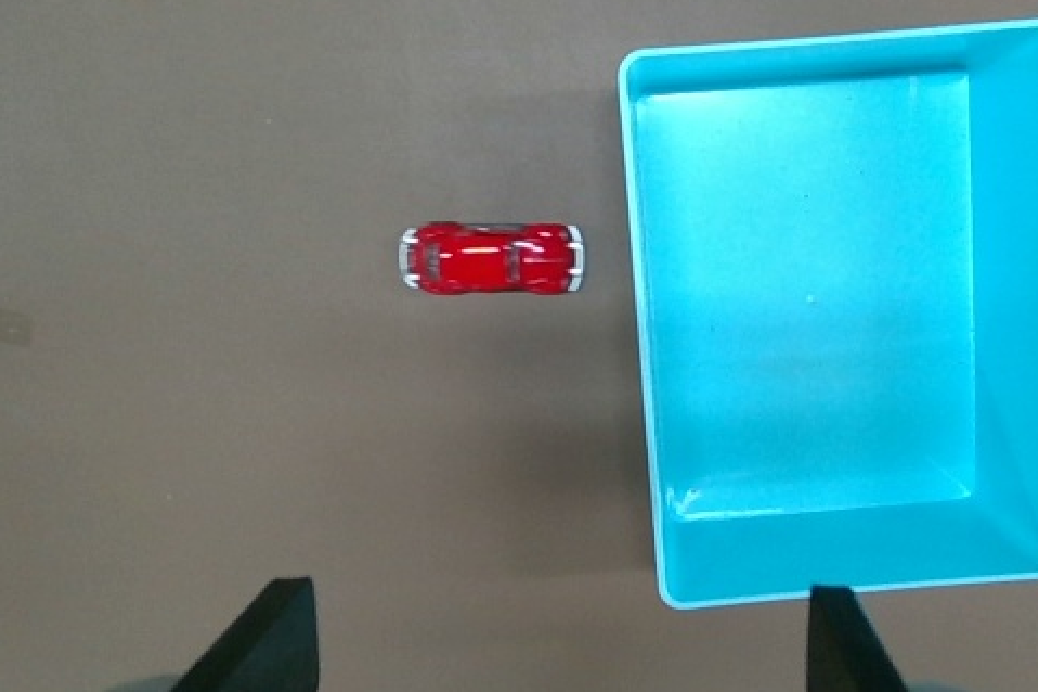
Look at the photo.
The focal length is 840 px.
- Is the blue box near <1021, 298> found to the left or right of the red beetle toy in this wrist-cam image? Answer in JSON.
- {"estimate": "right"}
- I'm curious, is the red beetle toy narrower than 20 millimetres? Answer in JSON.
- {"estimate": false}
